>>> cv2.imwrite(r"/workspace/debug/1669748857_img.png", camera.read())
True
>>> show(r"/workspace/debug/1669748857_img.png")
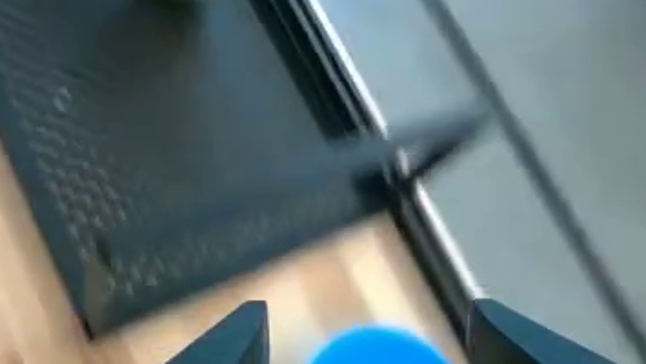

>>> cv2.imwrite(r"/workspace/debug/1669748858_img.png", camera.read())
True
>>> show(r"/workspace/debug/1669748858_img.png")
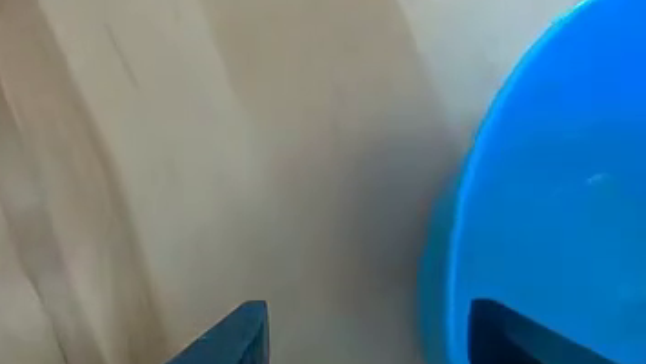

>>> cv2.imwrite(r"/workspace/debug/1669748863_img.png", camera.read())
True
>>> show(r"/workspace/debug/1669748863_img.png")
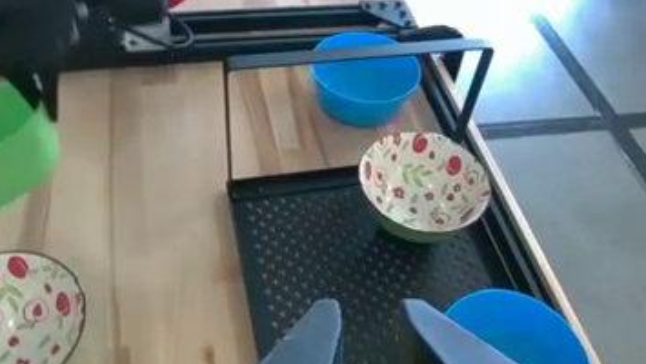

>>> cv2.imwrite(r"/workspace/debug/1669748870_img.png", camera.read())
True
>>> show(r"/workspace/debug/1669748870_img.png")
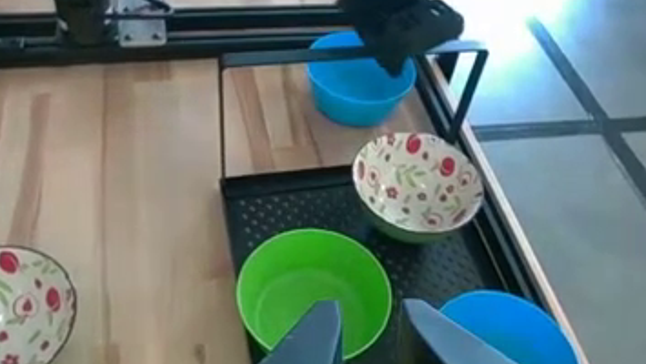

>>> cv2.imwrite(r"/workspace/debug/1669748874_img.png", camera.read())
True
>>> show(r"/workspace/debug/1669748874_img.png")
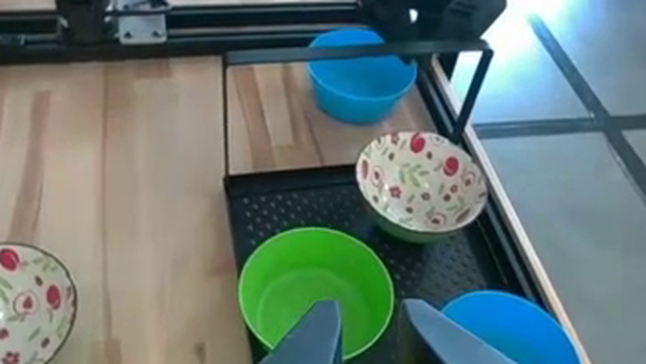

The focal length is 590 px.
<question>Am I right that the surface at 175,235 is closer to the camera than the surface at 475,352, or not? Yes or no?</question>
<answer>no</answer>
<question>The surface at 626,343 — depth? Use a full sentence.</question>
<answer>From where the picture was taken, the surface at 626,343 is about 57.6 inches away.</answer>
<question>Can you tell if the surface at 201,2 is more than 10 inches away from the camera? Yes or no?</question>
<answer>yes</answer>
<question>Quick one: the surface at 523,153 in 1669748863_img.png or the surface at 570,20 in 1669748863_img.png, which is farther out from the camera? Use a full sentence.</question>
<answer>Depth comparison of the surface at 570,20 in 1669748863_img.png and the surface at 523,153 in 1669748863_img.png: the farther is the surface at 570,20 in 1669748863_img.png.</answer>
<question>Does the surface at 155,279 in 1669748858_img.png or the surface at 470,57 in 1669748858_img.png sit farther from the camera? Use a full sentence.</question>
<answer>Between the surface at 155,279 in 1669748858_img.png and the surface at 470,57 in 1669748858_img.png, the one lying at greater depth is the surface at 470,57 in 1669748858_img.png.</answer>
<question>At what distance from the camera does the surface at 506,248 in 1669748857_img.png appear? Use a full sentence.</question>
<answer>Looking through the camera, the surface at 506,248 in 1669748857_img.png is about 62.2 inches away.</answer>
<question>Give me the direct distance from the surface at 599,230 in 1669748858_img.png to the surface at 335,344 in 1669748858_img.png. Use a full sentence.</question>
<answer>The vector from the surface at 599,230 in 1669748858_img.png to the surface at 335,344 in 1669748858_img.png has a length of 2.7 inches.</answer>
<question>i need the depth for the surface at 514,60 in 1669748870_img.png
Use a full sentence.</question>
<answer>Measured from the camera, the surface at 514,60 in 1669748870_img.png is 89.7 inches away.</answer>
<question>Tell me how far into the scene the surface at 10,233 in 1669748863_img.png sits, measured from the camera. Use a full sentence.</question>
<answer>The camera sees the surface at 10,233 in 1669748863_img.png at a depth of 20.5 inches.</answer>
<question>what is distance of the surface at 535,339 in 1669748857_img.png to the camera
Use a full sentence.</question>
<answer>In camera coordinates, the surface at 535,339 in 1669748857_img.png has a depth of 3.4 inches.</answer>
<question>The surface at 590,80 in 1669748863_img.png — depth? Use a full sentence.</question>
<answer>The surface at 590,80 in 1669748863_img.png is at a depth of 87.2 inches.</answer>
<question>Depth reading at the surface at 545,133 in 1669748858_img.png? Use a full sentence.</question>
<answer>The distance from the camera to the surface at 545,133 in 1669748858_img.png is 5.2 inches.</answer>
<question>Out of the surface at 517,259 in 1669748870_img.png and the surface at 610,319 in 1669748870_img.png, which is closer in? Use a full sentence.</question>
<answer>The surface at 517,259 in 1669748870_img.png and the surface at 610,319 in 1669748870_img.png differ in depth, and the closer of them is the surface at 517,259 in 1669748870_img.png.</answer>
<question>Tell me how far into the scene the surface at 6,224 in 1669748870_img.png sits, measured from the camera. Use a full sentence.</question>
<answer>Measured from the camera, the surface at 6,224 in 1669748870_img.png is 20.4 inches away.</answer>
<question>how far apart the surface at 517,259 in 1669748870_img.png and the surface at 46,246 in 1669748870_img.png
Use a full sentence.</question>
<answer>As the crow flies, the surface at 517,259 in 1669748870_img.png to the surface at 46,246 in 1669748870_img.png is 16.4 inches.</answer>
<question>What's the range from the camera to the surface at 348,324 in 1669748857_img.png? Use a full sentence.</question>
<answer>Relative to the camera, the surface at 348,324 in 1669748857_img.png sits at a depth of 16.2 inches.</answer>
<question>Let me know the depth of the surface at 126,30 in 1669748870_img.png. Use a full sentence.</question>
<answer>Judging by eye, the surface at 126,30 in 1669748870_img.png is 27.0 inches from the camera.</answer>
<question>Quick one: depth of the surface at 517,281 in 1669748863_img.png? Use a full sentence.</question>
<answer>The surface at 517,281 in 1669748863_img.png sits 20.5 inches from the camera.</answer>
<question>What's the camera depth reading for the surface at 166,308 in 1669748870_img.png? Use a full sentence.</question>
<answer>The distance between the camera and the surface at 166,308 in 1669748870_img.png comes out to 18.9 inches.</answer>
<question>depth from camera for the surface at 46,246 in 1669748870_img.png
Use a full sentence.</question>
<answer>The z-distance from the camera to the surface at 46,246 in 1669748870_img.png is 20.0 inches.</answer>
